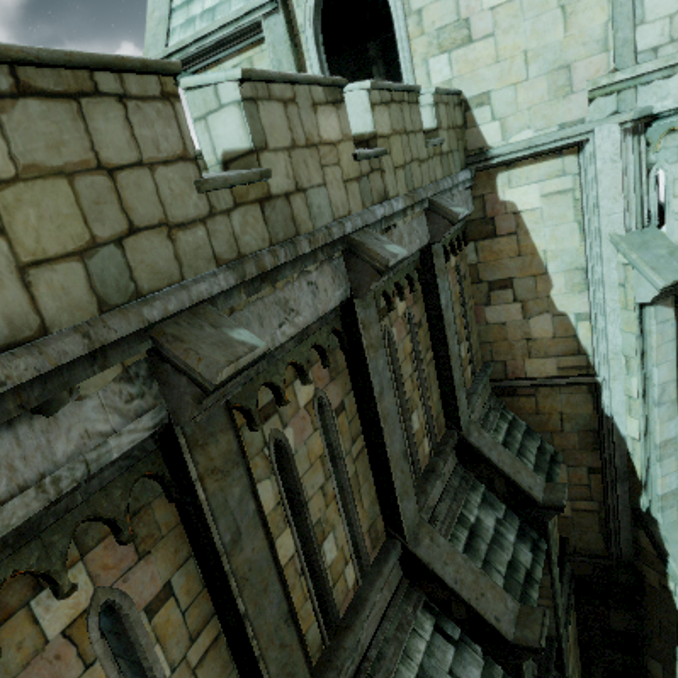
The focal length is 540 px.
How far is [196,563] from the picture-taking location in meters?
3.99

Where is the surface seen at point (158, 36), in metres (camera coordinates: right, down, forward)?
(-4.36, -7.13, 13.41)

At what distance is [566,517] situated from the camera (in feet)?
44.3

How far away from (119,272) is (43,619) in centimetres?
212

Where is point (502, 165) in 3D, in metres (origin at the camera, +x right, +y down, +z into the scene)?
(3.15, -3.36, 11.67)

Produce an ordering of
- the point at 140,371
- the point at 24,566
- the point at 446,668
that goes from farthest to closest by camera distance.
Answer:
1. the point at 446,668
2. the point at 140,371
3. the point at 24,566

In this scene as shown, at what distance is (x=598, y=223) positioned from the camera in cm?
1107

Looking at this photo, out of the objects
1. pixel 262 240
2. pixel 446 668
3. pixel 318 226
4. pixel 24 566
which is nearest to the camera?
pixel 24 566

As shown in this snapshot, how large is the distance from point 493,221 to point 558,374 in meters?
3.62

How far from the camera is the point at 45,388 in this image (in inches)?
106

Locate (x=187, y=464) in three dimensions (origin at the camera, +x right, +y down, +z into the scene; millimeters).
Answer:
(-1069, 888, 3653)

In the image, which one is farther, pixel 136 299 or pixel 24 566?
pixel 136 299

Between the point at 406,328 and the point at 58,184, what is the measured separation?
241 inches

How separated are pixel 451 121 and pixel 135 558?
9.72m

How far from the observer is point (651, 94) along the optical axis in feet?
34.2

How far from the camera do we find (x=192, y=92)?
4.96m

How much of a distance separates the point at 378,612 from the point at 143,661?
13.0ft

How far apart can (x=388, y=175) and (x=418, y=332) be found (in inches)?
100

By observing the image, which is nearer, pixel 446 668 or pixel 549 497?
pixel 446 668

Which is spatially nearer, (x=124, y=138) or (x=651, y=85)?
(x=124, y=138)

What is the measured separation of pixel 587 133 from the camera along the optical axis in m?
10.7

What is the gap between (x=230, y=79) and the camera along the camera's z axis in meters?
4.76

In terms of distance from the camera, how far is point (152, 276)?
11.8 ft
